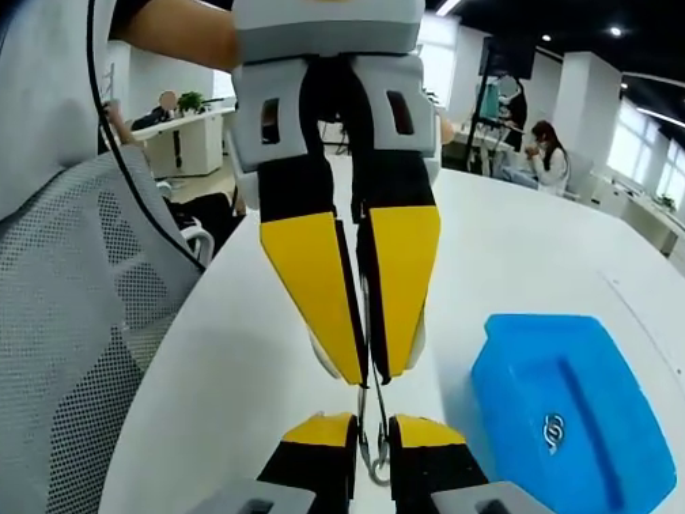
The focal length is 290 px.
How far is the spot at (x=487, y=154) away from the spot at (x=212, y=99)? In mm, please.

3790 millimeters.

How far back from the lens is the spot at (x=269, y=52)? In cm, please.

9.7 centimeters.

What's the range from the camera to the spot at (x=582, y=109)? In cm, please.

243.2 centimeters.

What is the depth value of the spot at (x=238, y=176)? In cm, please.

8.6 centimeters.

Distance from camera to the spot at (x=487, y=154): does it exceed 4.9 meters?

No.

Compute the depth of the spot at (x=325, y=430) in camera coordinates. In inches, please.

3.2 inches.

